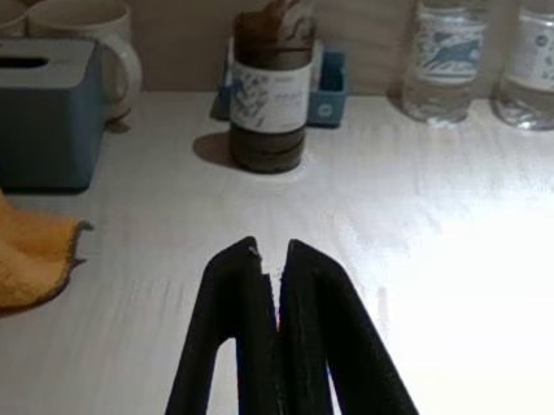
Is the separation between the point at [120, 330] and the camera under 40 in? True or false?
True.

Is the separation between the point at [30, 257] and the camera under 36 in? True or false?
True.

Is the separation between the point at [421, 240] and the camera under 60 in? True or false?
True.

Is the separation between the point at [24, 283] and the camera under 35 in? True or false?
True.

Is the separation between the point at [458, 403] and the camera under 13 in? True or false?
False.

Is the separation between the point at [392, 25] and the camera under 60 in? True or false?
True.

